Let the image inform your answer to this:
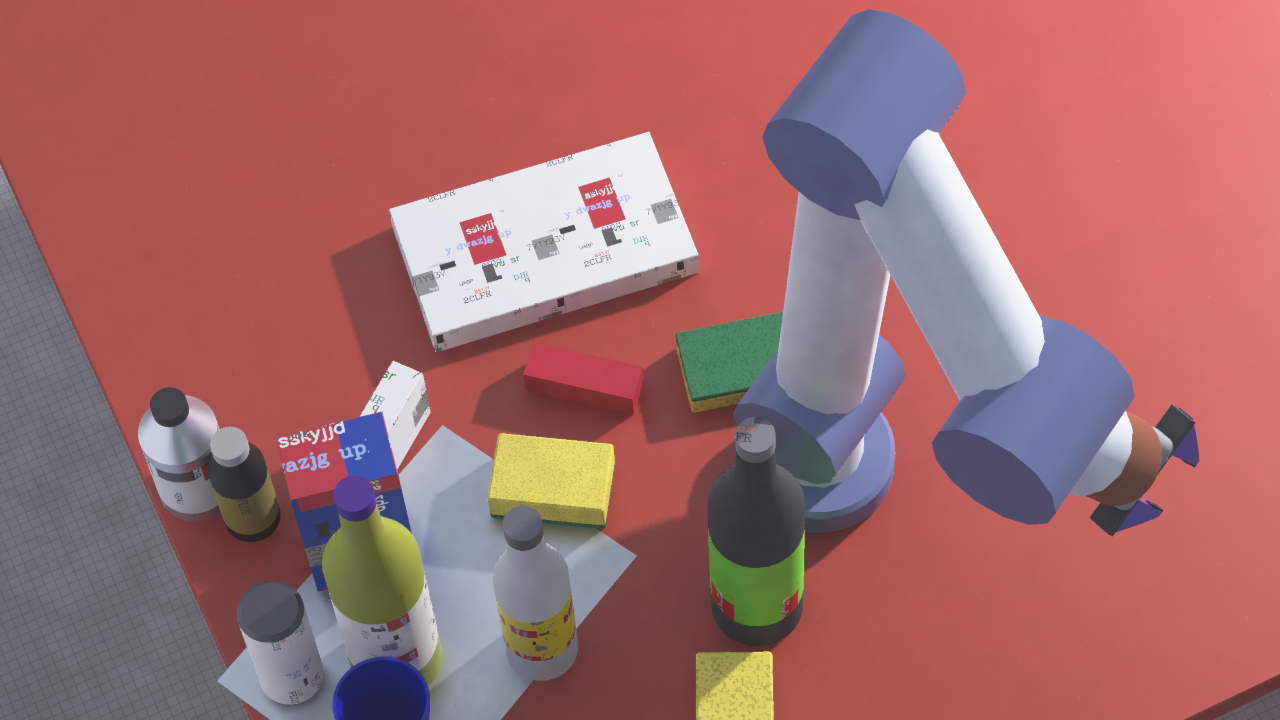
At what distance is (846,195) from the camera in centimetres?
215.1

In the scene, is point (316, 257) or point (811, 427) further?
point (316, 257)

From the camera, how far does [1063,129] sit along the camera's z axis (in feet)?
9.245

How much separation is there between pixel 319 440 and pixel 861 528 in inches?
18.37

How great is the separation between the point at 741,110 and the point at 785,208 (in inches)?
4.39

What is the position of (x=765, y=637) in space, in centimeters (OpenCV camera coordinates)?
(10.3, 22.7, 256.9)

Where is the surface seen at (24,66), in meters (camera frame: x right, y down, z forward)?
(-0.567, -0.270, 2.894)

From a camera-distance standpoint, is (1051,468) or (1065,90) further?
(1065,90)

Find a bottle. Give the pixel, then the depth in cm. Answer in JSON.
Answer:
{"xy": [180, 453], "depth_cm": 256.3}

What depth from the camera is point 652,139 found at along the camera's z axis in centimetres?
282.9

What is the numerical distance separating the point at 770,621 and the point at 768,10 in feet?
2.093

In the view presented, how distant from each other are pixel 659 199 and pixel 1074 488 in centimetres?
68.0

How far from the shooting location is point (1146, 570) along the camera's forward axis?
2.604 m

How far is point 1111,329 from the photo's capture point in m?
2.716

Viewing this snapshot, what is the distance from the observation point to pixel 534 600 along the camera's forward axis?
2448 mm

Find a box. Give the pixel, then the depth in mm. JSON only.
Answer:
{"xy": [543, 241], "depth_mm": 2744}

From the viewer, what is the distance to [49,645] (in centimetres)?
353.0

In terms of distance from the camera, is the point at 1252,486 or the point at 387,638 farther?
the point at 1252,486

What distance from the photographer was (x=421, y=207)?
2766mm
